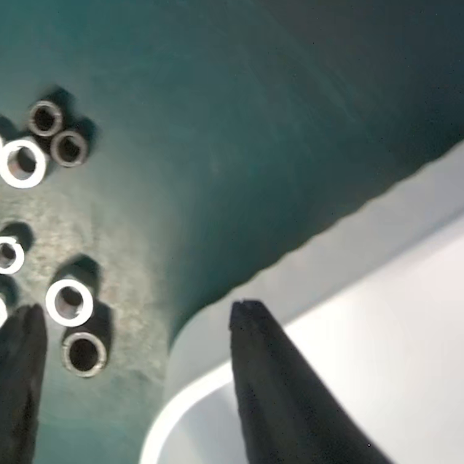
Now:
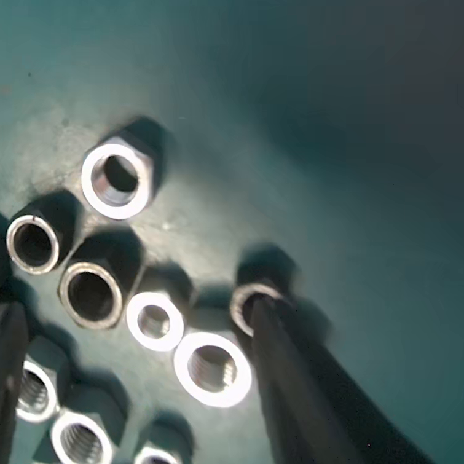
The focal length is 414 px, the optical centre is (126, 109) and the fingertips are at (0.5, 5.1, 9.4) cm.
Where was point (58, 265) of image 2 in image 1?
out of view
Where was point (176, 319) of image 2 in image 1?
out of view
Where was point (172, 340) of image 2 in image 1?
out of view
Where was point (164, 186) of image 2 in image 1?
out of view
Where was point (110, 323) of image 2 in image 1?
out of view
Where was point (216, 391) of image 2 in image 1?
[27, 178]
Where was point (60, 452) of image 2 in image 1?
out of view
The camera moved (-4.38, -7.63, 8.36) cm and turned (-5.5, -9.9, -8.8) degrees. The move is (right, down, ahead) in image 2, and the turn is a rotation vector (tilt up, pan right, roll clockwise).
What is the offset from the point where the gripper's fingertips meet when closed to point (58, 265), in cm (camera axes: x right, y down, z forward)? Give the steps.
Match in image 1: out of view, so can't triangulate
Estimated depth ~ 14.4 cm
Right of the camera ~ -2.4 cm
Down from the camera ~ 5.0 cm
From the fingertips = (right, down, depth) - fingertips = (-2.4, 5.0, 14.4) - (0.5, 5.1, 9.4) = (-2.9, -0.1, 5.0) cm
Between the fingers? no
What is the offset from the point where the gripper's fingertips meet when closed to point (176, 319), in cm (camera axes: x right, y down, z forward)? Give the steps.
Match in image 1: out of view, so can't triangulate
Estimated depth ~ 13.4 cm
Right of the camera ~ 1.6 cm
Down from the camera ~ 6.4 cm
From the fingertips = (right, down, depth) - fingertips = (1.6, 6.4, 13.4) - (0.5, 5.1, 9.4) = (1.1, 1.3, 4.0) cm
Between the fingers? no
